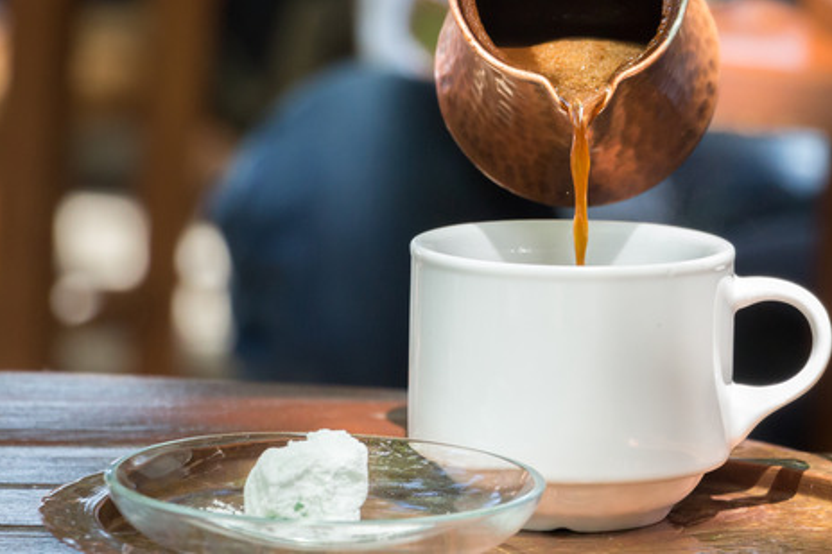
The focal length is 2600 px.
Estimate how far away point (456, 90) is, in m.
0.70
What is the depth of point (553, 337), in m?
0.65
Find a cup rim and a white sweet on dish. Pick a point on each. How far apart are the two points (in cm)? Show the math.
Cup rim: pixel (567, 269), depth ≈ 64.5 cm
White sweet on dish: pixel (311, 479), depth ≈ 62.0 cm
Gap in the image plane ≈ 7.8 cm
Depth gap = 64.5 - 62.0 = 2.5 cm
Total distance = √(gap in the image plane² + depth gap²) = √(7.8² + 2.5²) = 8.2 cm
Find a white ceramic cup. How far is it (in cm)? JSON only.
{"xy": [590, 361], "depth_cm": 64.8}
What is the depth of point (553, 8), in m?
0.73
